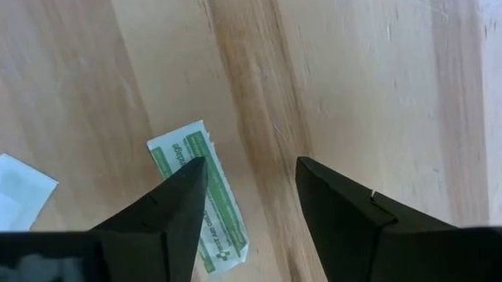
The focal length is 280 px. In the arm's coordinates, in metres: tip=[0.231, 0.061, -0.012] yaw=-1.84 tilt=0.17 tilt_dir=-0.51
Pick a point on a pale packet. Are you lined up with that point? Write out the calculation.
Pale packet: at (2, 192)
Spot straight below the gripper: (258, 173)
Error right in the image ≈ -0.093 m
Error up in the image ≈ -0.004 m
Image right, in the arm's axes = (cos(yaw), sin(yaw)) = (cos(-1.84), sin(-1.84)) = (-0.266, -0.964)
Image up, in the arm's axes = (-sin(yaw), cos(yaw)) = (0.964, -0.266)
Move = error right × image right + error up × image up = -0.093 × (-0.266, -0.964) + (-0.004) × (0.964, -0.266) = (0.021, 0.091) m
Target = tip + move = (0.231, 0.061) + (0.021, 0.091) = (0.252, 0.152) m
Length of the move = √(0.021² + 0.091²) = 0.093 m
Lined up (within 0.02 m)? 0.093 ≥ 0.02, so no
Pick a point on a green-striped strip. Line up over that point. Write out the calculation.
Green-striped strip: at (221, 206)
Spot straight below the gripper: (258, 173)
Error right in the image ≈ -0.014 m
Error up in the image ≈ -0.013 m
Image right, in the arm's axes = (cos(yaw), sin(yaw)) = (cos(-1.84), sin(-1.84)) = (-0.266, -0.964)
Image up, in the arm's axes = (-sin(yaw), cos(yaw)) = (0.964, -0.266)
Move = error right × image right + error up × image up = -0.014 × (-0.266, -0.964) + (-0.013) × (0.964, -0.266) = (-0.009, 0.017) m
Target = tip + move = (0.231, 0.061) + (-0.009, 0.017) = (0.222, 0.078) m
Length of the move = √((-0.009)² + 0.017²) = 0.019 m
Lined up before the move (within 0.02 m)? 0.019 < 0.02, so yes
